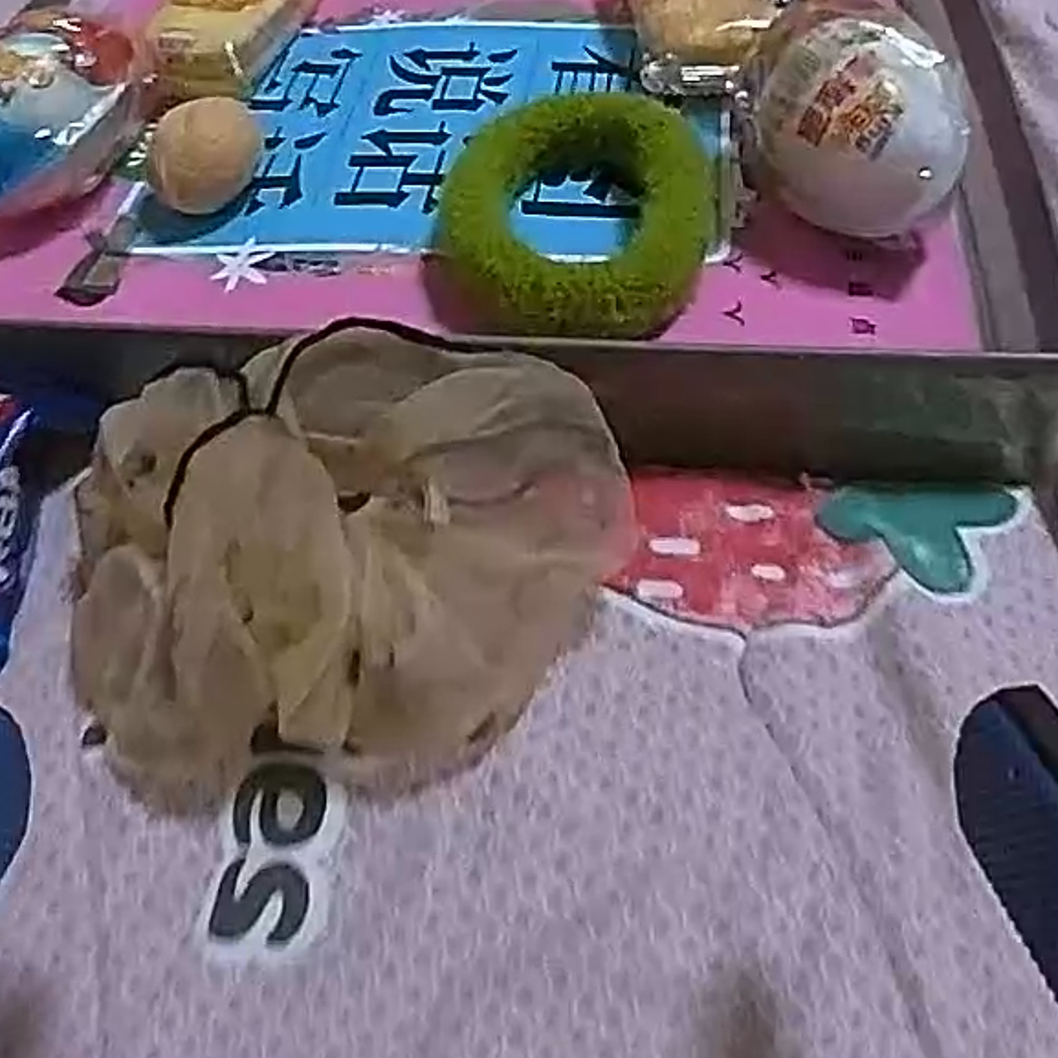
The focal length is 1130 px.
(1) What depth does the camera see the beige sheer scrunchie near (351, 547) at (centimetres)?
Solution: 16.9 centimetres or so.
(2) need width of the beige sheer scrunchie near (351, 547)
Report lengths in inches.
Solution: About 4.0 inches.
